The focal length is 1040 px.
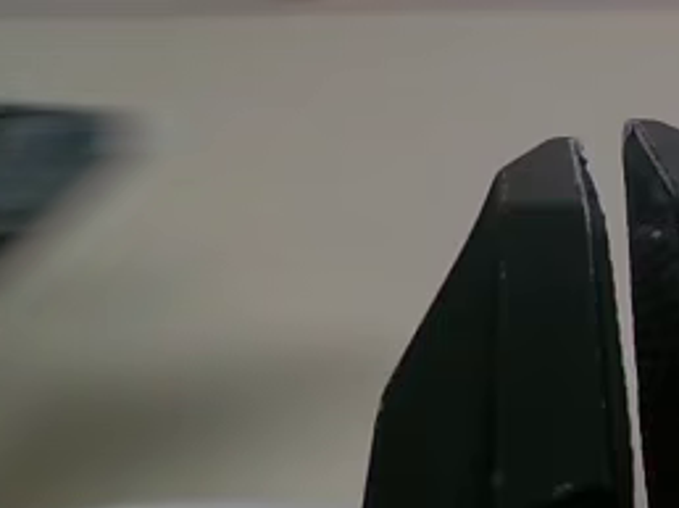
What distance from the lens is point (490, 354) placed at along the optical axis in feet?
0.225

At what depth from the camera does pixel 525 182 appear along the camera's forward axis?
0.081 metres

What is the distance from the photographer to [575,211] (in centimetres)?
7.6

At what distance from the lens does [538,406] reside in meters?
0.063

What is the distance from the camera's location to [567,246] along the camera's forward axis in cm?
7.3

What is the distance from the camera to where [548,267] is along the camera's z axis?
71 millimetres
